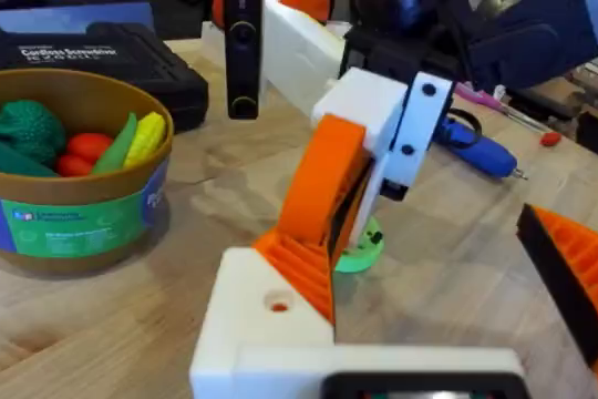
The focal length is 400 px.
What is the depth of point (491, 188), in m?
0.581
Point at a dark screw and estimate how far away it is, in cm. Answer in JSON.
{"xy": [430, 90], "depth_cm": 20.7}
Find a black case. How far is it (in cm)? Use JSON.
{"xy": [120, 51], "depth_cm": 44.3}
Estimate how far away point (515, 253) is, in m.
0.477
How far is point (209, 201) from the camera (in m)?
0.393
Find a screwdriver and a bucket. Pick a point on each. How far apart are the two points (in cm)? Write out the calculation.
Screwdriver: pixel (486, 155), depth: about 58.7 cm
Bucket: pixel (65, 225), depth: about 25.2 cm
Gap across the image: about 40.0 cm
Depth gap = 58.7 - 25.2 = 33.5 cm
Straight-line distance = sqrt(gap across the image^2 + depth gap^2) = sqrt(40.0^2 + 33.5^2) = 52.2 cm
